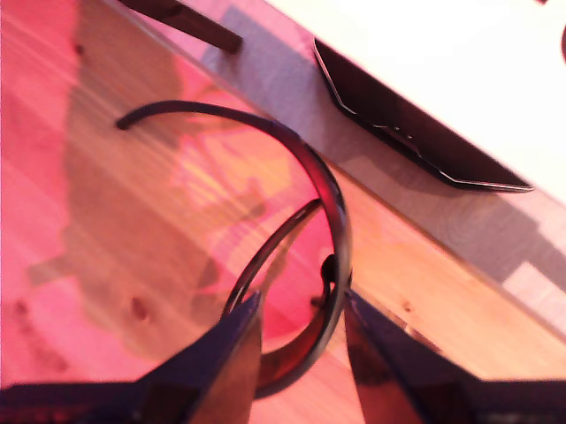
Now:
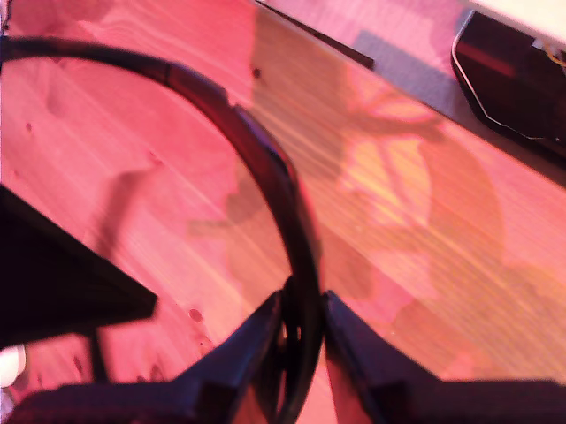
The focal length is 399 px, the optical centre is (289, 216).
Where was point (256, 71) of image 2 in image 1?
[78, 47]
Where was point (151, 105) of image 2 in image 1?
out of view
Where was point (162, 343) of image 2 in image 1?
out of view
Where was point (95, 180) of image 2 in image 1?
out of view
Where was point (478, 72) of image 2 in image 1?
[334, 62]
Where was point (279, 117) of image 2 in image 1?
[105, 99]
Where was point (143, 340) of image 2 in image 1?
out of view
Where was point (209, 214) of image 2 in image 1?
[31, 198]
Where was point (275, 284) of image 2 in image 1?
[108, 271]
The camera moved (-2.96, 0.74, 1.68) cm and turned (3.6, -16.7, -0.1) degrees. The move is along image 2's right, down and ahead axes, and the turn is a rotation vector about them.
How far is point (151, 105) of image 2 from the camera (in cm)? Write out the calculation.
In image 1: out of view, so can't triangulate
Depth by eye ≈ 31.2 cm
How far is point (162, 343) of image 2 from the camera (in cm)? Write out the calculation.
In image 1: out of view, so can't triangulate
Depth by eye ≈ 34.7 cm
